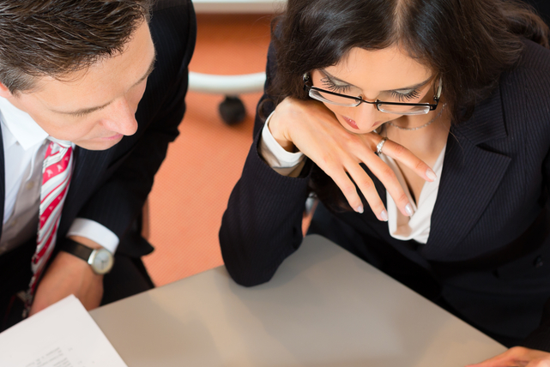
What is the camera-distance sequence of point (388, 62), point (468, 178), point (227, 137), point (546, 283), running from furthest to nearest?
point (227, 137) > point (546, 283) > point (468, 178) > point (388, 62)

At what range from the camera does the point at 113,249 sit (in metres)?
1.38

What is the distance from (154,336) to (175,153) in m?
1.44

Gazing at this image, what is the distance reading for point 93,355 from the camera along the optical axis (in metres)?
0.98

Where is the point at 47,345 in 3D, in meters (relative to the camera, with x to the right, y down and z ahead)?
(-0.35, 0.25, 0.98)

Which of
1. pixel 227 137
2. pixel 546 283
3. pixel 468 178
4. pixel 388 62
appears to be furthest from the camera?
pixel 227 137

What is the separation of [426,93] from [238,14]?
76.3 inches

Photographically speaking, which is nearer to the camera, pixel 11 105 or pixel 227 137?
pixel 11 105

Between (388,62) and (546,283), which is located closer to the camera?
(388,62)

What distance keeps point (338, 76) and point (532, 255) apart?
64 cm

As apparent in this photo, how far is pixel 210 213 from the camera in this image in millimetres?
2296

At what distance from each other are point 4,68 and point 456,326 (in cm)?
81

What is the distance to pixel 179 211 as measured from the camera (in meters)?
2.30

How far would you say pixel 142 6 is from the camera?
97cm

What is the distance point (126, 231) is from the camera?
1.46 meters

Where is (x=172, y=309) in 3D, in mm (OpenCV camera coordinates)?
(-173, 211, 1080)

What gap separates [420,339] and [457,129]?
0.37m

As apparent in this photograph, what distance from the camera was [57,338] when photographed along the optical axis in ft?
3.25

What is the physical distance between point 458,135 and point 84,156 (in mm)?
698

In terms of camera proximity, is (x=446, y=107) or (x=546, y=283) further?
(x=546, y=283)

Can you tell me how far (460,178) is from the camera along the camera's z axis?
119 centimetres

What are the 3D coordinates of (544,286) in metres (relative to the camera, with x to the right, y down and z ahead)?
(0.56, 0.22, 1.41)

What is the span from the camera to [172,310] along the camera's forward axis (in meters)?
1.08
